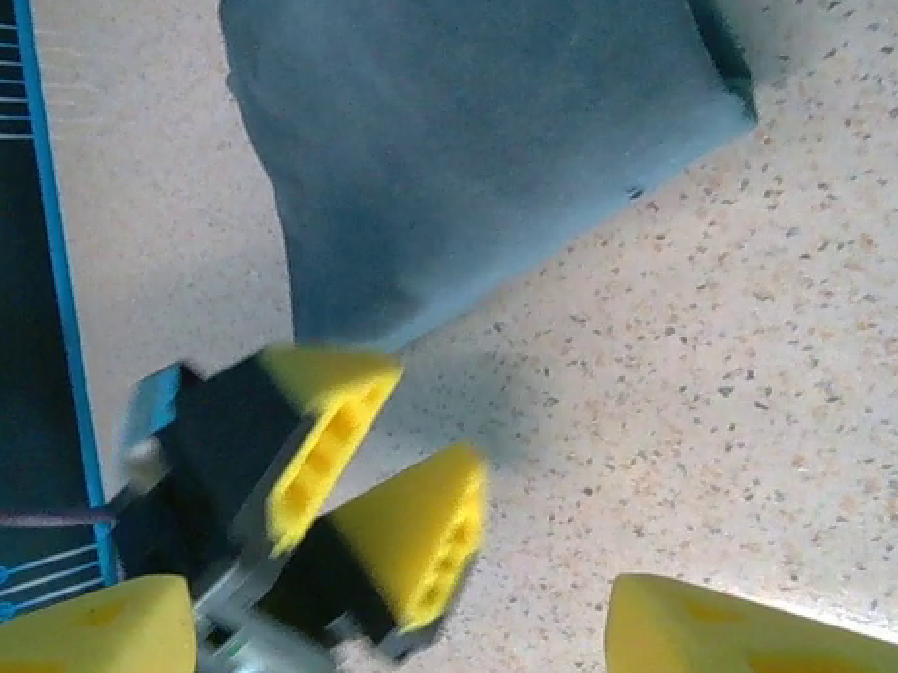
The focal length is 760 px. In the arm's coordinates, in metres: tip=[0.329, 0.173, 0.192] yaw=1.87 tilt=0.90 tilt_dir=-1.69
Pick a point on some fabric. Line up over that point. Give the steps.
Fabric: at (472, 68)
Going straight down, the gripper lands at: (887, 392)
Error right in the image ≈ -0.116 m
Error up in the image ≈ 0.099 m
Image right, in the arm's axes = (cos(yaw), sin(yaw)) = (cos(1.87), sin(1.87)) = (-0.295, 0.956)
Image up, in the arm's axes = (-sin(yaw), cos(yaw)) = (-0.956, -0.295)
Move = error right × image right + error up × image up = -0.116 × (-0.295, 0.956) + 0.099 × (-0.956, -0.295) = (-0.060, -0.140) m
Target = tip + move = (0.329, 0.173) + (-0.060, -0.140) = (0.269, 0.033) m
Length of the move = √((-0.060)² + (-0.140)²) = 0.152 m
Lined up before moving (within 0.02 m)? 0.152 ≥ 0.02, so no
